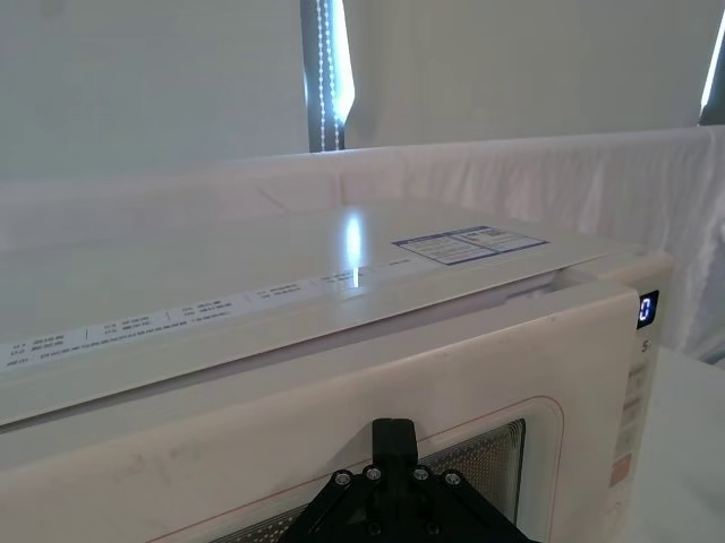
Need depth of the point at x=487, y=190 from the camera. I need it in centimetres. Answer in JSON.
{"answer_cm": 67.1}
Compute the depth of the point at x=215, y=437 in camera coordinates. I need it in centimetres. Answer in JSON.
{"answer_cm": 15.5}
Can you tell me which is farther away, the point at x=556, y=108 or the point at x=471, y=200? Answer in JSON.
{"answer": "point at x=556, y=108"}
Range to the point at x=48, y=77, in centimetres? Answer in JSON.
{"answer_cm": 56.9}
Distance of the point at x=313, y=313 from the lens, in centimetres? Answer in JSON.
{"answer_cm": 21.0}
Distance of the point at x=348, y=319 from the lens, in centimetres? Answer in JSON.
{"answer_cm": 20.3}
